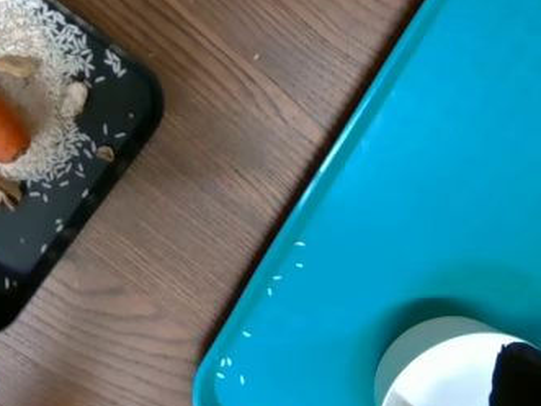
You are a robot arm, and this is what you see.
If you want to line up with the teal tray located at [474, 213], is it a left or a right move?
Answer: It's right for the teal tray located at [474, 213].
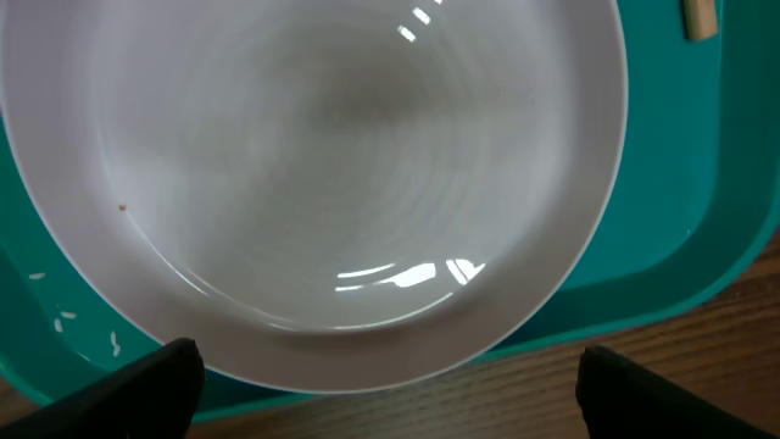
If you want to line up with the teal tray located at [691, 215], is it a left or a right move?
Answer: It's right for the teal tray located at [691, 215].
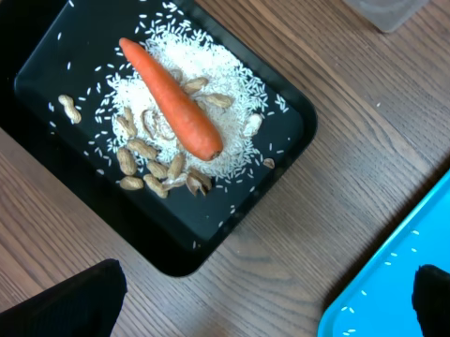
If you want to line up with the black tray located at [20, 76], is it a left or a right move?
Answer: It's left for the black tray located at [20, 76].
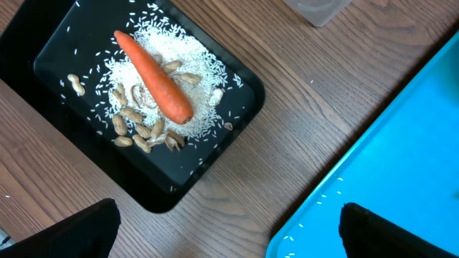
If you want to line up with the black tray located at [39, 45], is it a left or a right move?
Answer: It's left for the black tray located at [39, 45].
